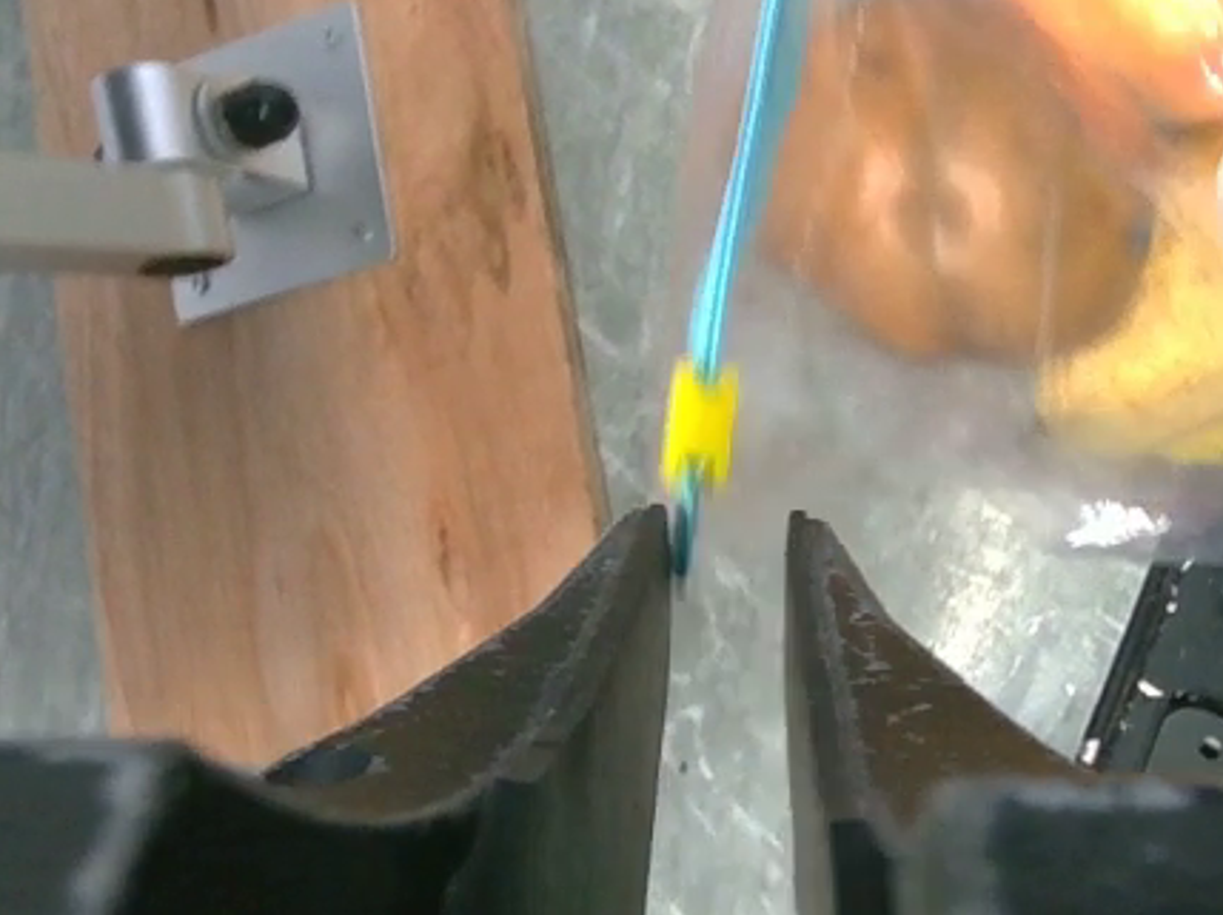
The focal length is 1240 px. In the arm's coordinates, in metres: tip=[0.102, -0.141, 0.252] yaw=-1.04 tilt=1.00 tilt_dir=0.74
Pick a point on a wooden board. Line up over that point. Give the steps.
Wooden board: at (334, 440)
Going straight down, the gripper lands at: (1001, 513)
Error right in the image ≈ -0.237 m
Error up in the image ≈ 0.022 m
Image right, in the arm's axes = (cos(yaw), sin(yaw)) = (cos(-1.04), sin(-1.04)) = (0.506, -0.862)
Image up, in the arm's axes = (-sin(yaw), cos(yaw)) = (0.862, 0.506)
Move = error right × image right + error up × image up = -0.237 × (0.506, -0.862) + 0.022 × (0.862, 0.506) = (-0.101, 0.215) m
Goal = tip + move = (0.102, -0.141) + (-0.101, 0.215) = (0.001, 0.074) m
Length of the move = √((-0.101)² + 0.215²) = 0.238 m
Already lined up (within 0.02 m)? 0.238 ≥ 0.02, so no
